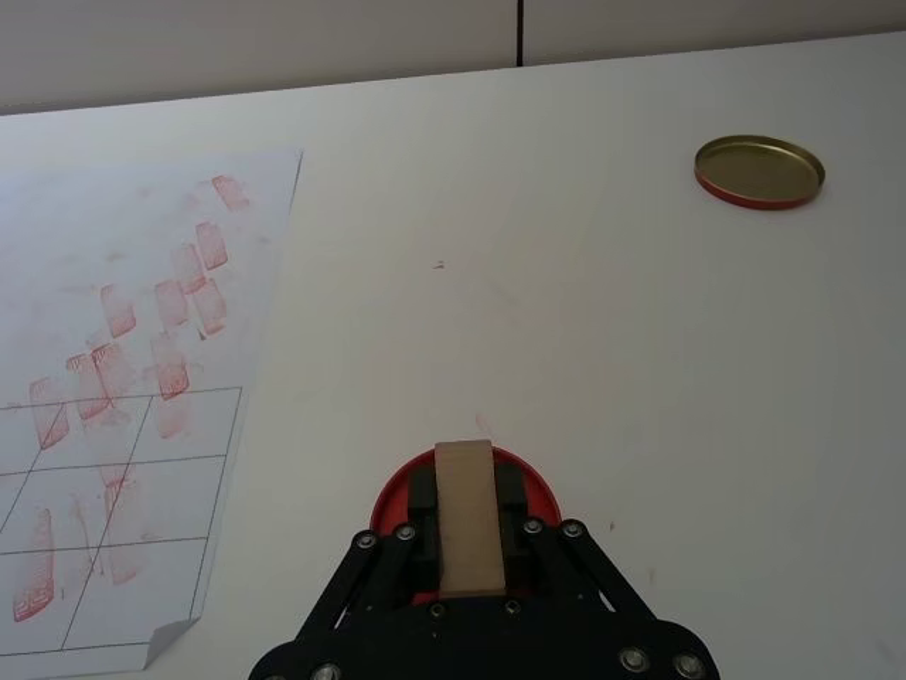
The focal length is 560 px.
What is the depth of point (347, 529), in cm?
20.4
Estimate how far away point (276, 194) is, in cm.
32.1
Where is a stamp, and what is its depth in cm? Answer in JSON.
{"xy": [467, 523], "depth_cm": 15.4}
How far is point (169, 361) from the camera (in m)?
0.257
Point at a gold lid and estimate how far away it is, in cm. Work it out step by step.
Location: (760, 170)
Opposite edges: (695, 156), (821, 188)
Size in pixels = √((821 − 695)² + (188 − 156)²) = 130 px
Actual size ≈ 6.7 cm
Distance from the camera = focal length × actual size ÷ size in pixels = 560 × 6.7 ÷ 130 = 28.9 cm
